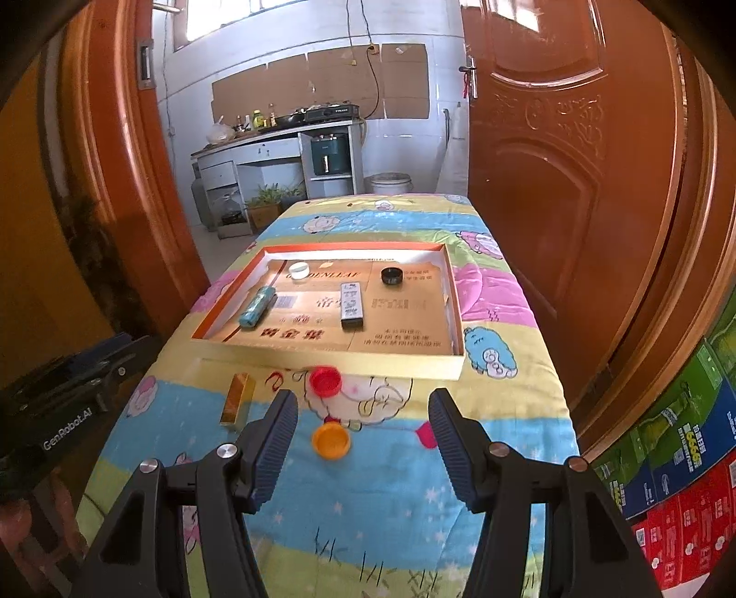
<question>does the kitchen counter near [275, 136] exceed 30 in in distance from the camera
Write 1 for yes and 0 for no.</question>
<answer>1</answer>
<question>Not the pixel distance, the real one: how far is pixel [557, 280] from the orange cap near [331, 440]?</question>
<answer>Approximately 27.3 in</answer>
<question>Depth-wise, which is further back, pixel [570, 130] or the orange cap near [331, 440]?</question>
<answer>Pixel [570, 130]</answer>
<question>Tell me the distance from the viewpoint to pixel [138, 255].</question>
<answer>Approximately 11.4 in</answer>
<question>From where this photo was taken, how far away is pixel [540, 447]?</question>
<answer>Approximately 7.6 in</answer>
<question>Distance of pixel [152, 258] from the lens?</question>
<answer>Approximately 12.5 in</answer>
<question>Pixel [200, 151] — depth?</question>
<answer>Approximately 58.6 in</answer>
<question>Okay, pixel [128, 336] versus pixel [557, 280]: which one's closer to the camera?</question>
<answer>Pixel [128, 336]</answer>
